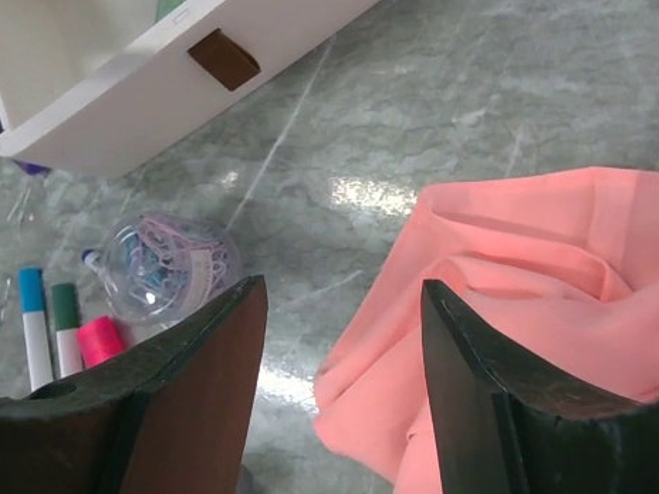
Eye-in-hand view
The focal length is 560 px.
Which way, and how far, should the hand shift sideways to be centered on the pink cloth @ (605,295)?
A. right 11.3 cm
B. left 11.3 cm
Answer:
A. right 11.3 cm
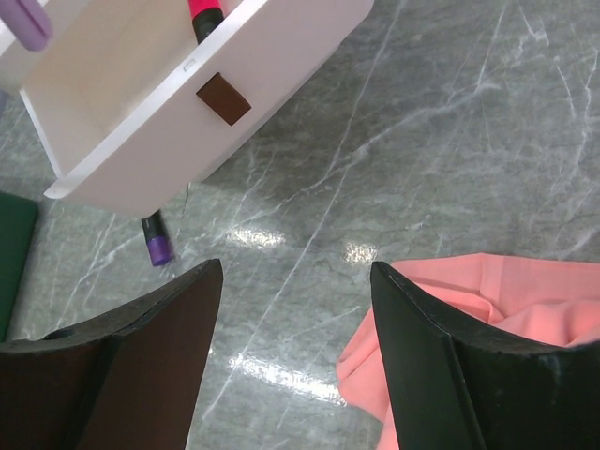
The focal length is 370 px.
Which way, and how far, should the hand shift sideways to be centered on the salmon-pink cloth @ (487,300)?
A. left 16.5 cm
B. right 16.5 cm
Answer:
B. right 16.5 cm
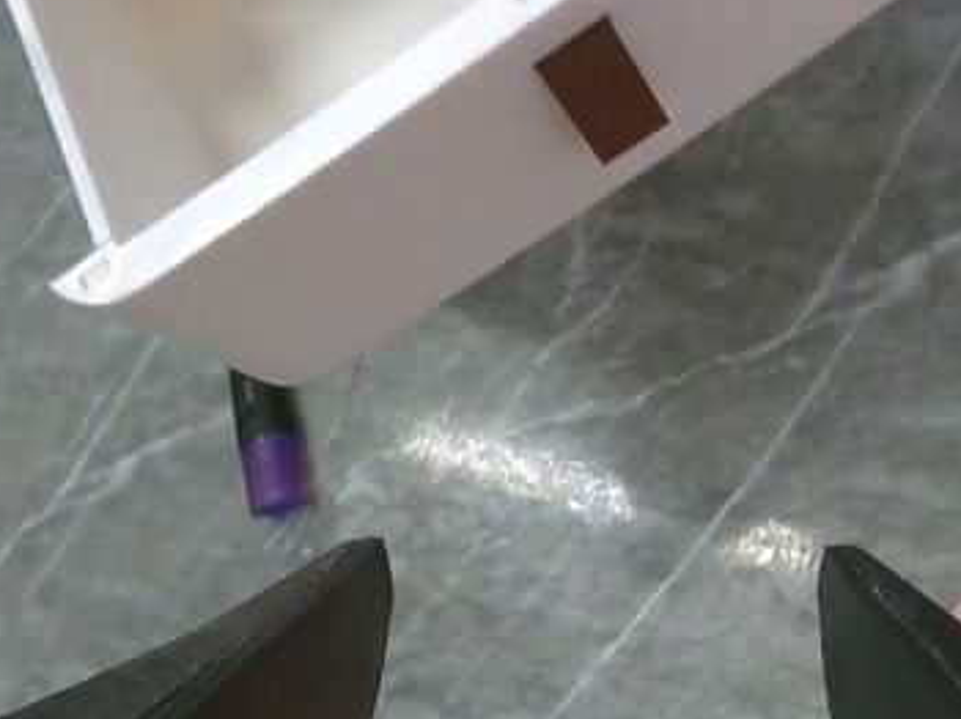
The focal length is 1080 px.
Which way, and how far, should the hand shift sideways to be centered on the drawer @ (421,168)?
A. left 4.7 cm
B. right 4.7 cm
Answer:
A. left 4.7 cm
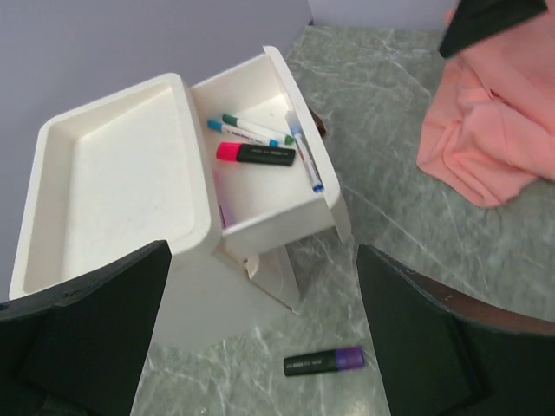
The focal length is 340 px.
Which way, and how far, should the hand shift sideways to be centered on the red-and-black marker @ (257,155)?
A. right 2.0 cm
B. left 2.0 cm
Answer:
B. left 2.0 cm
